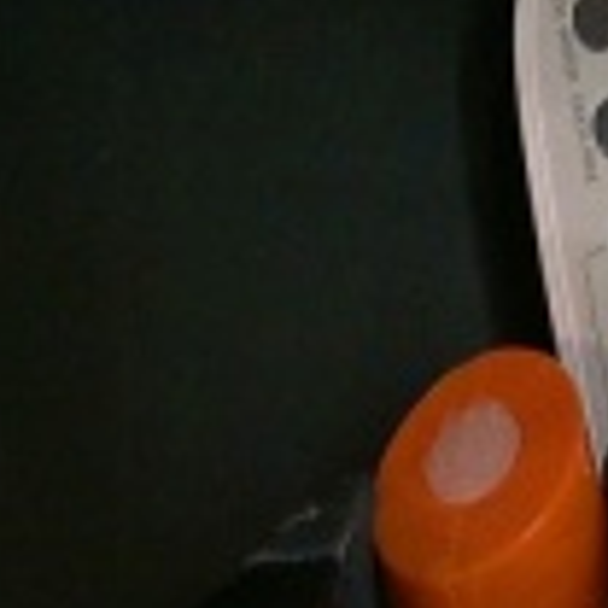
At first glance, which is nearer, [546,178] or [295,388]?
[546,178]

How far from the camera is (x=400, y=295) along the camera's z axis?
18.6cm

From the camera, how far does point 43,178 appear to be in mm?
195

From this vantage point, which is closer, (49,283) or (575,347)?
(575,347)

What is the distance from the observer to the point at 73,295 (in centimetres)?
19.2

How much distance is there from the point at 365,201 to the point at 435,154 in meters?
0.02

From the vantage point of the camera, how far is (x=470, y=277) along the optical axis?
185 millimetres

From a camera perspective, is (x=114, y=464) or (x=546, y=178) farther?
(x=114, y=464)

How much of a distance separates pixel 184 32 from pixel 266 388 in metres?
0.06

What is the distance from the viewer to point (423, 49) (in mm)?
191

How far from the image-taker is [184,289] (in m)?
0.19

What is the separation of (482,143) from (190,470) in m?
0.08

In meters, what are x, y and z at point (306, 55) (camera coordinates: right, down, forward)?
(0.001, -0.038, 0.194)

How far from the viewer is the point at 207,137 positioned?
19.3cm

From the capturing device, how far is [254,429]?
0.608 feet

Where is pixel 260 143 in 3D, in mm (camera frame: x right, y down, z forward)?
(-8, -24, 192)

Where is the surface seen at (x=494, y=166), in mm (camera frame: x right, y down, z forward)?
(39, -21, 187)

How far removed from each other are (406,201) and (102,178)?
6.1 centimetres

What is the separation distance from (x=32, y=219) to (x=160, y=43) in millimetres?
37

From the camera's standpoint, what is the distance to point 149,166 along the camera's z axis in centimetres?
19.3

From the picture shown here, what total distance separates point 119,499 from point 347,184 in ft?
0.21
